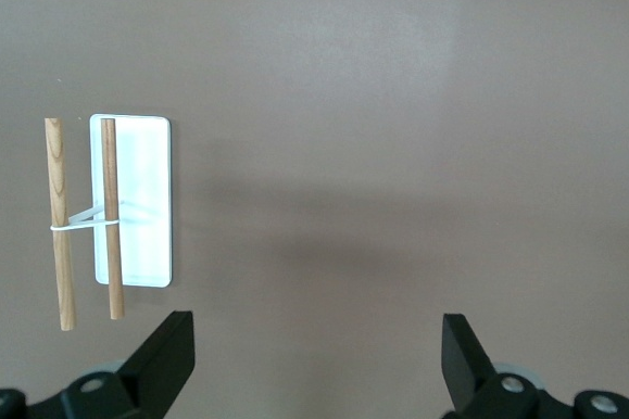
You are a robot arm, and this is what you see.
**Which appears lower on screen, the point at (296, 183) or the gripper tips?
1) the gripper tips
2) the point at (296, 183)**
1)

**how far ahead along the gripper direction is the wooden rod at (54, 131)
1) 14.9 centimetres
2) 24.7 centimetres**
2)

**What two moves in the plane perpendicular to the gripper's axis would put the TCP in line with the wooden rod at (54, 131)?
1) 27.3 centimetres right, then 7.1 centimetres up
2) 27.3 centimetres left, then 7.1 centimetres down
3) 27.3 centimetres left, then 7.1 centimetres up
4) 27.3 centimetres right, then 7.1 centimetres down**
3)

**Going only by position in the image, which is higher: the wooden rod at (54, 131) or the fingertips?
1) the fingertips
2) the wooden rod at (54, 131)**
2)

